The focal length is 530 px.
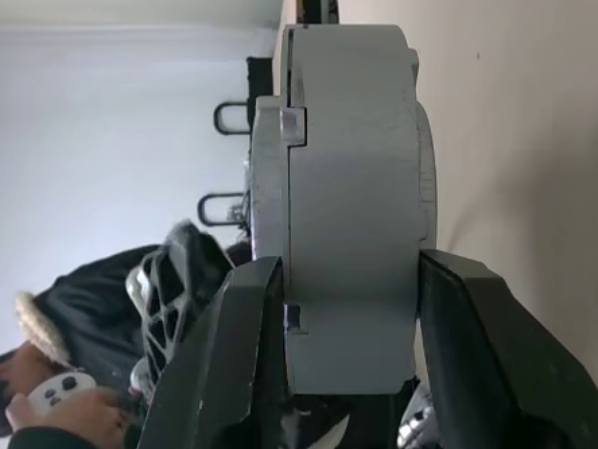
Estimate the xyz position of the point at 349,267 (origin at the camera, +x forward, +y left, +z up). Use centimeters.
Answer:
(9.7, -0.9, -0.8)

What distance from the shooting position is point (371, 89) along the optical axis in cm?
10.1

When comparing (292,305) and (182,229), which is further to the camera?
(182,229)

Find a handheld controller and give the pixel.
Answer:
(62,391)

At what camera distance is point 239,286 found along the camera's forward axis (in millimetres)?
81

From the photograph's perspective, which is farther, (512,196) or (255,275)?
(512,196)

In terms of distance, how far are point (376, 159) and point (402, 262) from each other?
19 millimetres

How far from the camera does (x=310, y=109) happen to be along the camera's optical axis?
0.10 metres

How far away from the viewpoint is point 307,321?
0.331 ft

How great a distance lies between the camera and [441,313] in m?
0.09

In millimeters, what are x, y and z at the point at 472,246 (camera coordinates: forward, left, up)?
(269, -88, -11)

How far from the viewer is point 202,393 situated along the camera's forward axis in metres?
0.06

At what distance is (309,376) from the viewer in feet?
0.36

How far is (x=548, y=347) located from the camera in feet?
0.23

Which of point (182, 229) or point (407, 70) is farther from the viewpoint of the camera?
point (182, 229)

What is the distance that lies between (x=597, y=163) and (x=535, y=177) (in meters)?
0.04

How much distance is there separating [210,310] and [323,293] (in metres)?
0.03
